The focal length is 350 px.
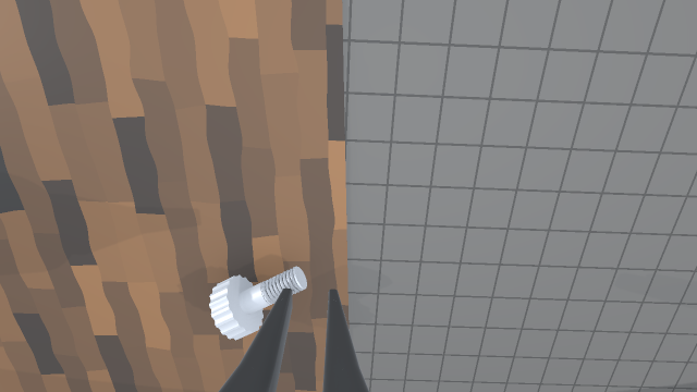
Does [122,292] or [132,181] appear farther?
[122,292]

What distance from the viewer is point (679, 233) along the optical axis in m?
0.230

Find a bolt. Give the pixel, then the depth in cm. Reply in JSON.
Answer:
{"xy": [243, 303], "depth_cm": 21.7}

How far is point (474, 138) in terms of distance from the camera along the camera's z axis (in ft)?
0.680

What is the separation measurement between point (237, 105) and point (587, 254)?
24.8cm

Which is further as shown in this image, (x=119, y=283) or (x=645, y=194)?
(x=119, y=283)

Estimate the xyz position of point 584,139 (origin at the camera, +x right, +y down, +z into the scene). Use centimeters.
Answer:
(14.2, -3.4, 20.8)

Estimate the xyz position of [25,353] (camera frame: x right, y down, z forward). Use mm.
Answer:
(-248, 121, 265)

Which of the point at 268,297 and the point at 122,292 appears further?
the point at 122,292

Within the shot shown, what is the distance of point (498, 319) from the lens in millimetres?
255

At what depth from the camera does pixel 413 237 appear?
0.231m

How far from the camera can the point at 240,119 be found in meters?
0.202

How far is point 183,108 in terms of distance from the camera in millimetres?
200

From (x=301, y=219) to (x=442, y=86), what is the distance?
118mm

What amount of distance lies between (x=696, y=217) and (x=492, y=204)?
0.443 ft

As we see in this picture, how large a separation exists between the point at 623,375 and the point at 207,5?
0.392 metres

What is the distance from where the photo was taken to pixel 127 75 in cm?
19.3

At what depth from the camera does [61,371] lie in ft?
0.892
